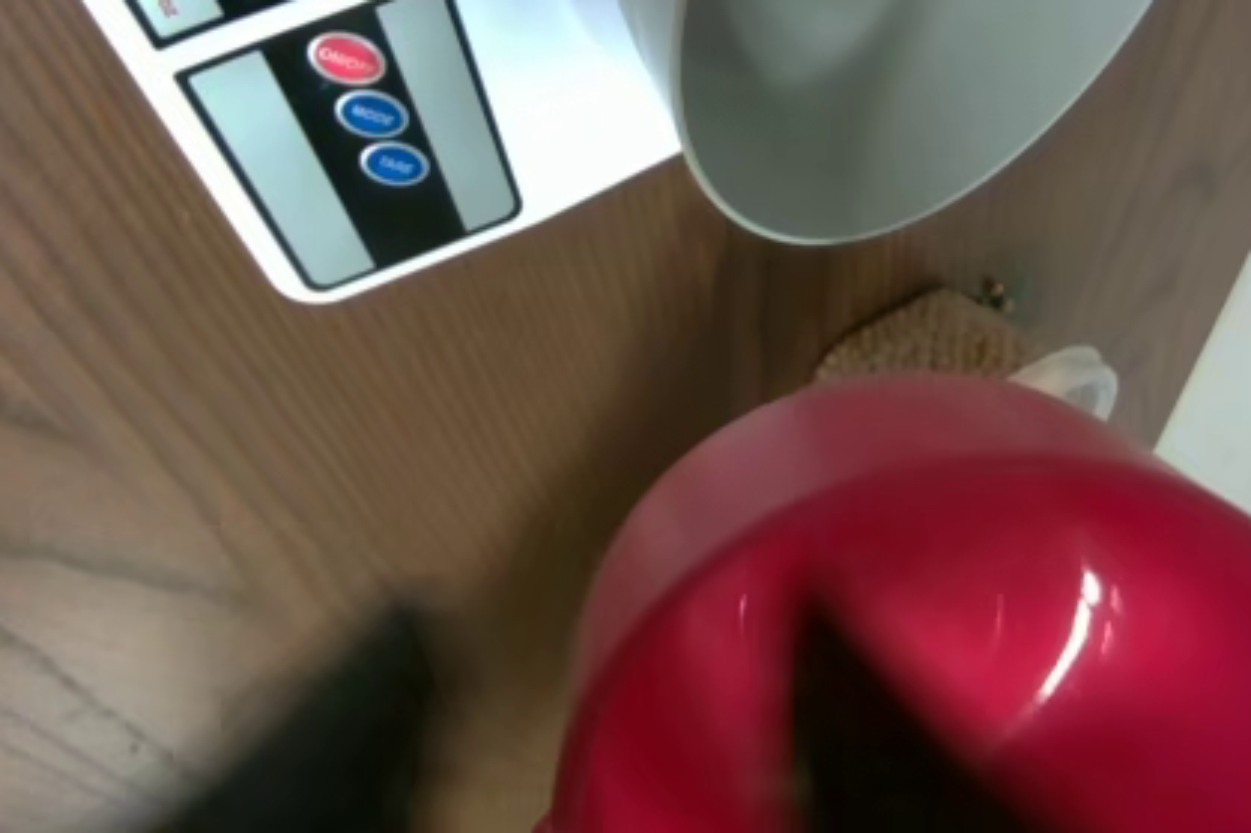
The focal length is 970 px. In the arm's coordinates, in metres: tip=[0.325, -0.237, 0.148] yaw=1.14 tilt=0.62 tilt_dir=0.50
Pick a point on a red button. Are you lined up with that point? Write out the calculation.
Red button: at (347, 58)
Going straight down, the gripper lands at: (237, 1)
Error right in the image: about 0.017 m
Error up in the image: about -0.016 m
Image right, in the arm's axes = (cos(yaw), sin(yaw)) = (cos(1.14), sin(1.14)) = (0.418, 0.909)
Image up, in the arm's axes = (-sin(yaw), cos(yaw)) = (-0.909, 0.418)
Move = error right * image right + error up * image up = 0.017 * (0.418, 0.909) + (-0.016) * (-0.909, 0.418) = (0.022, 0.009) m
Target = tip + move = (0.325, -0.237) + (0.022, 0.009) = (0.347, -0.228) m
Length of the move = sqrt(0.022^2 + 0.009^2) = 0.024 m
Lined up (within 0.02 m)? 0.024 >= 0.02, so no
